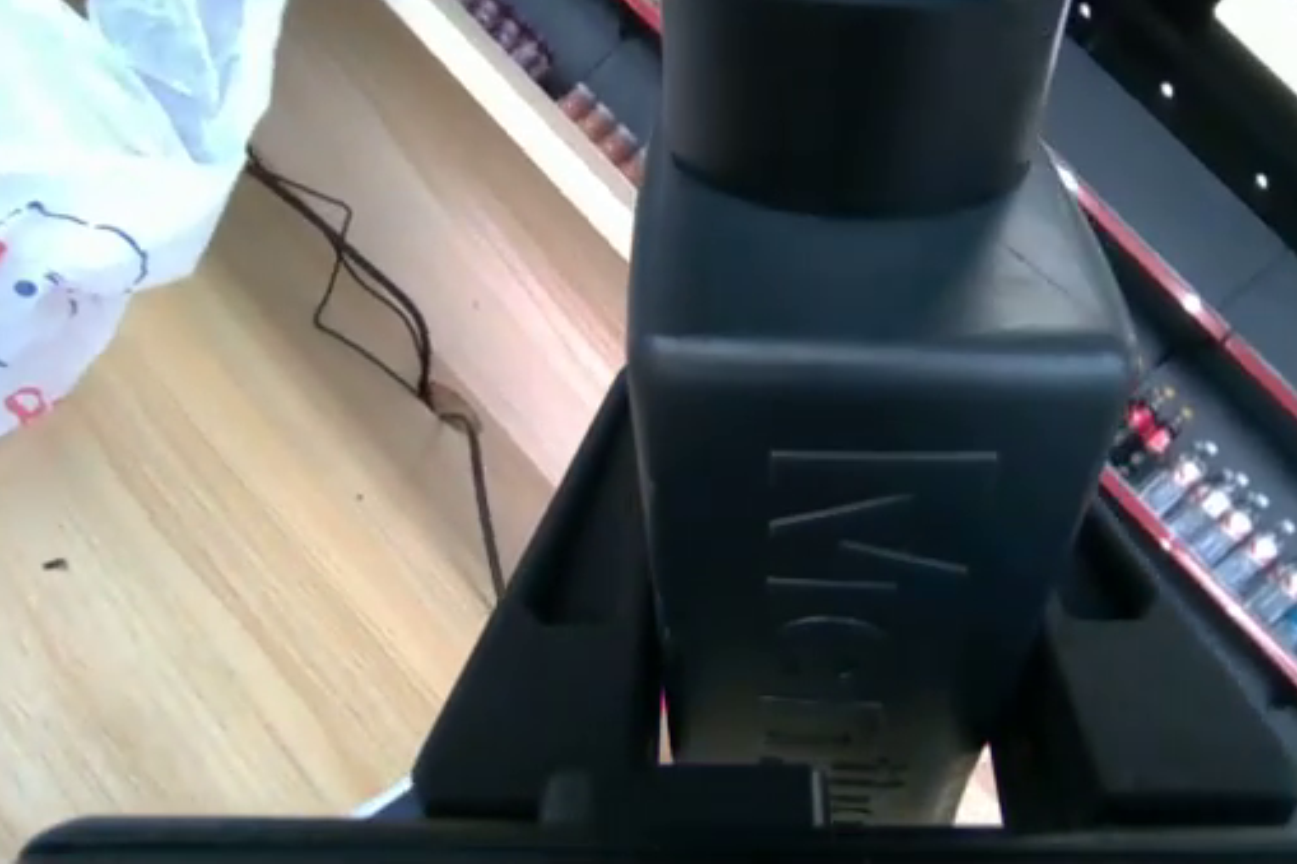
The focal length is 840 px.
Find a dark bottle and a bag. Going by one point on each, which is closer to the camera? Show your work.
Dark bottle: pixel (880, 381), depth ~ 5.2 cm
Bag: pixel (103, 108), depth ~ 26.9 cm
Depths: 5.2 < 26.9
Closer to the camera: dark bottle
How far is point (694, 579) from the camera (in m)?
0.066
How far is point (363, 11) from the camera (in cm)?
55.7
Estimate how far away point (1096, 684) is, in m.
0.072
